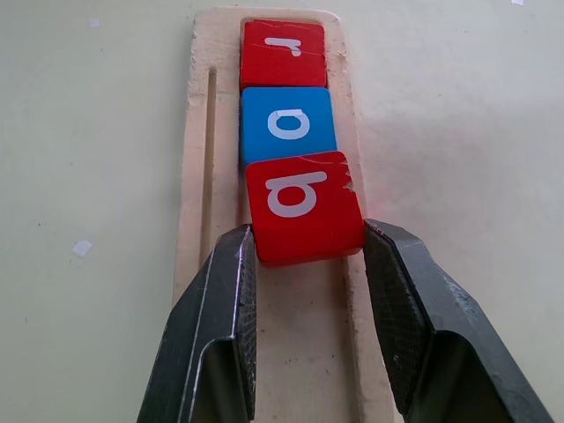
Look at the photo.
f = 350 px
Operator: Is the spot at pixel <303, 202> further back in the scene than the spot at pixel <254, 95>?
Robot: no
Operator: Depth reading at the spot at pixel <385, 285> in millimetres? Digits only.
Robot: 79
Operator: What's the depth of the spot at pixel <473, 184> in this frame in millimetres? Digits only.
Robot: 123
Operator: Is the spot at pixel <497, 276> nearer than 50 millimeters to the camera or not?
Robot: no
